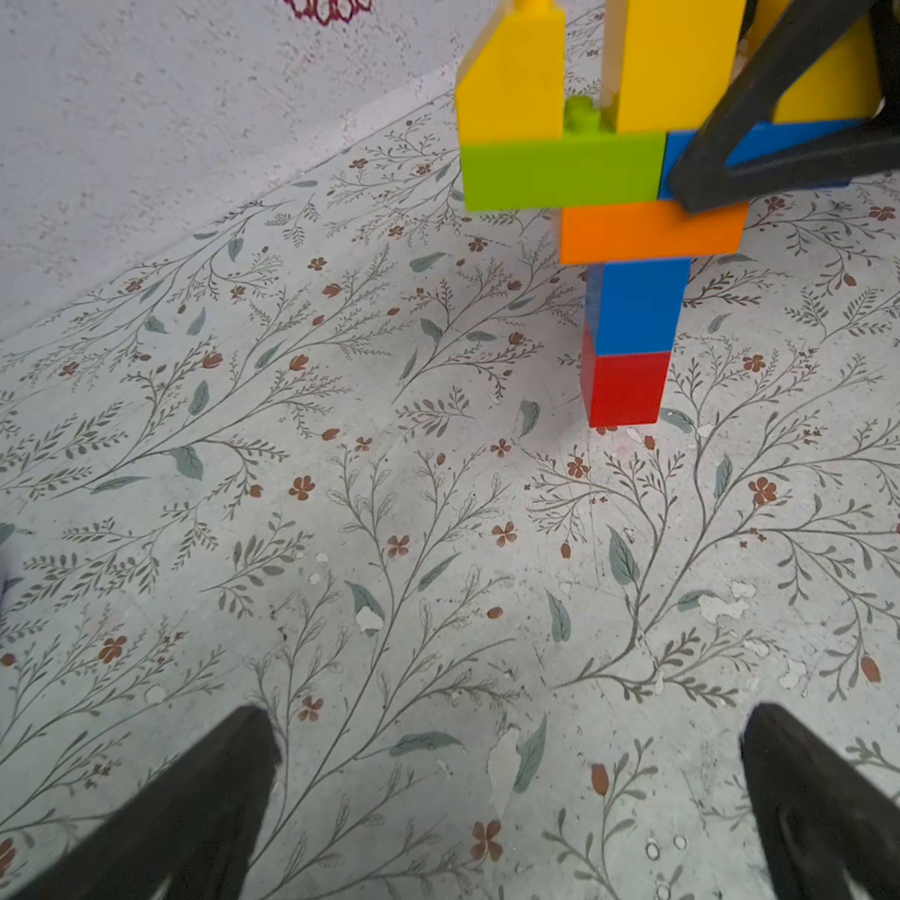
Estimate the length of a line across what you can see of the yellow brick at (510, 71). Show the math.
Physical size ≈ 2.7 cm
Edge pixels: (458, 71), (564, 73)
Apparent size = sqrt((564 - 458)^2 + (73 - 71)^2) = 106 px
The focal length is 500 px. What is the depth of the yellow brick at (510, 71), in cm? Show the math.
Depth = focal length * physical size / apparent size = 500 * 2.7 / 106 = 12.7 cm
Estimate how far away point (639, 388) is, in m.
0.213
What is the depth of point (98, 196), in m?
0.445
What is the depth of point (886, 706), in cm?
21.7
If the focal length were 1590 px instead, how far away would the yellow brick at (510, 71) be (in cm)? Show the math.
Depth = focal length * physical size / apparent size = 1590 * 2.7 / 106 = 40.5 cm
